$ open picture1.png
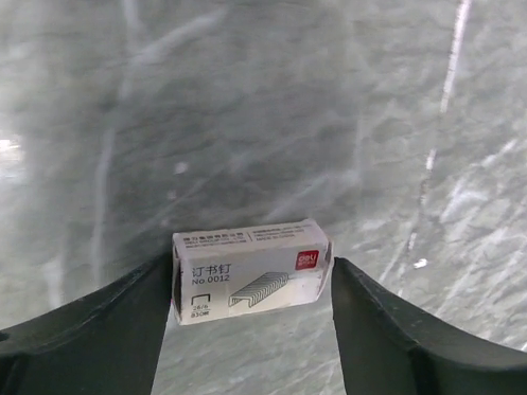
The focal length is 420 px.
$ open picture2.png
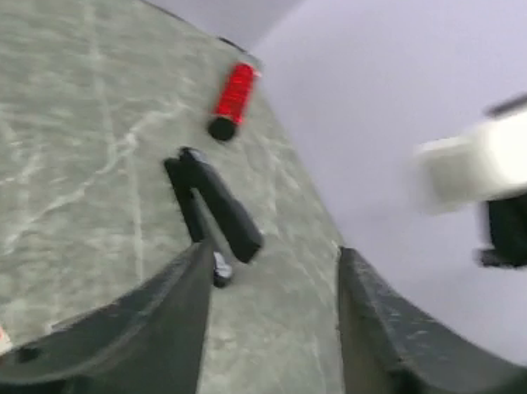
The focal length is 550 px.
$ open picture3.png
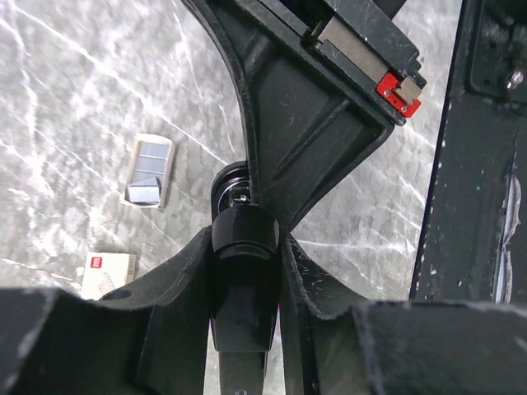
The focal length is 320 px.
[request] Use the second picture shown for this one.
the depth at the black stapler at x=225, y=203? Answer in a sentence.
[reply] Its depth is about 0.542 metres.
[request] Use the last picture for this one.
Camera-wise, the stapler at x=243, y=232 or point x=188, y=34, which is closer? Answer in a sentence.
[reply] The stapler at x=243, y=232 is closer to the camera.
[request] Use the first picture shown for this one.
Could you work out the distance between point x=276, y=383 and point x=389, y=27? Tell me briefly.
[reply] Estimated: 0.170 metres.
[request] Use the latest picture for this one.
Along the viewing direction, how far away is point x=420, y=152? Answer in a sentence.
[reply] That's 0.281 metres.
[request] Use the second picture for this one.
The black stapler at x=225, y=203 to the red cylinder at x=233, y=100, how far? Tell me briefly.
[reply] Somewhere around 0.246 metres.
